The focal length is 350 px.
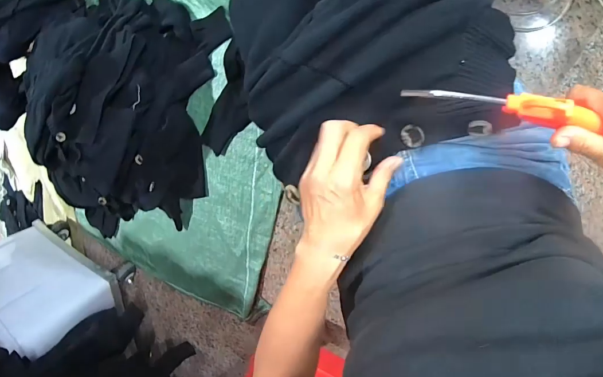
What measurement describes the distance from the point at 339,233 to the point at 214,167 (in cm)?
67.1

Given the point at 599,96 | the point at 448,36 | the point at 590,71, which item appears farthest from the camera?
the point at 590,71

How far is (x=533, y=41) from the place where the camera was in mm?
551

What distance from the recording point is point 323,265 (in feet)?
1.09

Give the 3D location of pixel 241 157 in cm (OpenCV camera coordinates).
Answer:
(-15.2, -7.5, 88.6)

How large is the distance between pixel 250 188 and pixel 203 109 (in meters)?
0.23

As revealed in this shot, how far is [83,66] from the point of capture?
69.1 centimetres

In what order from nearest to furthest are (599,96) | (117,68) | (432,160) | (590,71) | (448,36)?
(599,96), (448,36), (432,160), (590,71), (117,68)

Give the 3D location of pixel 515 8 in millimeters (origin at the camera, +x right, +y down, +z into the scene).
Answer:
(421, -370, 553)

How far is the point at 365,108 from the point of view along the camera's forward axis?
36.0 centimetres

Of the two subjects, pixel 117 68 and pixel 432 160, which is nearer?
pixel 432 160

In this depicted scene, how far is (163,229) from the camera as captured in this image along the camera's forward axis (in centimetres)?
106.6

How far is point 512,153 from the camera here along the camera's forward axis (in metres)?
0.33

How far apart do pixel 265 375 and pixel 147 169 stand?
637 mm

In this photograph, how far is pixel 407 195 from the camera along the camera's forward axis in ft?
1.10

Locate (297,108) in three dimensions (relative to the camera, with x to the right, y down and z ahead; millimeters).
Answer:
(-6, -86, 375)

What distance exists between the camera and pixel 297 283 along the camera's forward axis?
34.7 centimetres

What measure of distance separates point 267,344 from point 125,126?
0.60 m

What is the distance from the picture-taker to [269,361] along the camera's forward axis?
361mm

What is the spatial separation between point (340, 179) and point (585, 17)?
66.2cm

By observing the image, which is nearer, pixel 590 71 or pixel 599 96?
pixel 599 96

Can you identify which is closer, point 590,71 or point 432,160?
point 432,160

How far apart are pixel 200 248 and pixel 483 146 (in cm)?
89.6
